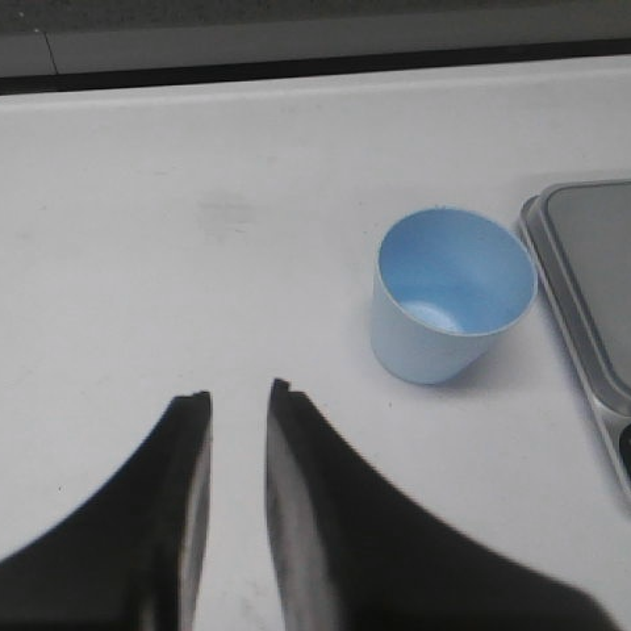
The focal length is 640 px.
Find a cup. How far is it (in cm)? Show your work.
Location: (455, 275)
Edge pixels: (373, 350), (503, 227)
Apparent size = sqrt((503 - 373)**2 + (350 - 227)**2) = 179 px
Real size ~ 9.6 cm
Depth = focal length * real size / apparent size = 640 * 9.6 / 179 = 34.3 cm
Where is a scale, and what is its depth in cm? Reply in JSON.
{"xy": [590, 230], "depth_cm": 37.8}
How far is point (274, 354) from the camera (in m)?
0.380
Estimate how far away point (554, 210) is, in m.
0.389
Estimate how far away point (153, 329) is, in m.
0.390
